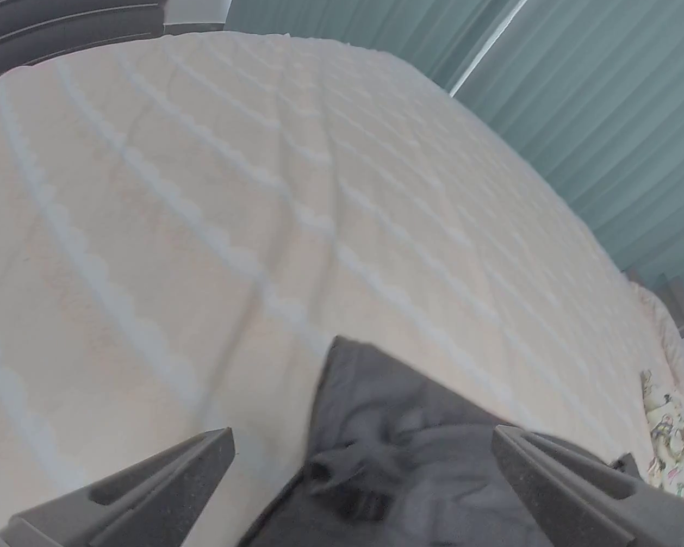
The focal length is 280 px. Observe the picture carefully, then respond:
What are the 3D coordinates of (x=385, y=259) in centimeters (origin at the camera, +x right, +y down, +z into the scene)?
(3.9, -1.3, 25.3)

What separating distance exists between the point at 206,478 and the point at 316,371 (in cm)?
10.2

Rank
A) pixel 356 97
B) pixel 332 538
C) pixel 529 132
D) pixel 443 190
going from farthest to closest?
1. pixel 529 132
2. pixel 356 97
3. pixel 443 190
4. pixel 332 538

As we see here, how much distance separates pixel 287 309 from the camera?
0.184 meters

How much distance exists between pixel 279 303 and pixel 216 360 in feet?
0.182

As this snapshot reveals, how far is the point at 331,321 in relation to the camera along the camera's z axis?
0.636ft

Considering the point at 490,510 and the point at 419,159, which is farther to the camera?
the point at 419,159

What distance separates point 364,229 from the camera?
26.4cm

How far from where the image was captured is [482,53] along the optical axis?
1096mm

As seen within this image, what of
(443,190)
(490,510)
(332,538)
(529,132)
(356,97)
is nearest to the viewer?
(332,538)

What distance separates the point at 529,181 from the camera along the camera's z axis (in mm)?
771

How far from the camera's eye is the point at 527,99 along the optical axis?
1113 mm

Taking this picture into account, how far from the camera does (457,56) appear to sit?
115.8 centimetres

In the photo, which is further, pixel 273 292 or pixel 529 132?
pixel 529 132

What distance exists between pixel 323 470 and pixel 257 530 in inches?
1.85

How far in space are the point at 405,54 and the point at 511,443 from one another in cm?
173.1

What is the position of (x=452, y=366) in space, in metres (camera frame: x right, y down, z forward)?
(0.092, 0.077, 0.218)

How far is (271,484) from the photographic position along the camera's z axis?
0.400ft

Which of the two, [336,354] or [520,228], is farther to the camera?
[520,228]

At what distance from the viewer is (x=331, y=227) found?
0.243 m

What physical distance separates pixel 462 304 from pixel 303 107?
0.320 m

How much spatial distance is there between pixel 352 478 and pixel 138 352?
0.442 ft

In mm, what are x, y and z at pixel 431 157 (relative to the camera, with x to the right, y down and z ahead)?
(150, -199, 451)
